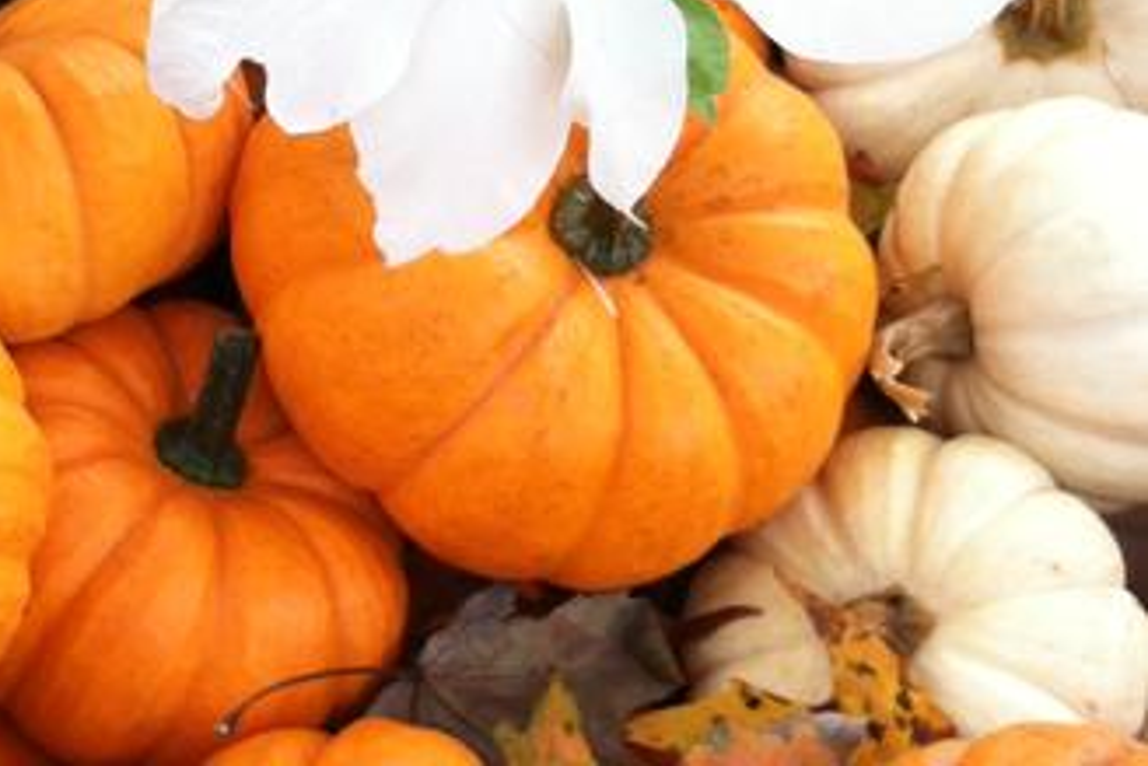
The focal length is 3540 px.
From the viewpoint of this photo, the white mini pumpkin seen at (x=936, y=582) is 22 inches away.
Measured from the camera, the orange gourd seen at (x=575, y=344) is 21 inches away.
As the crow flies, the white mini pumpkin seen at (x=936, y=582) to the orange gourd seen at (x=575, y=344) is 3 inches.
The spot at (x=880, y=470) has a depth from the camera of 22 inches.
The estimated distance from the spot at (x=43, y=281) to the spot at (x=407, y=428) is 2 inches.
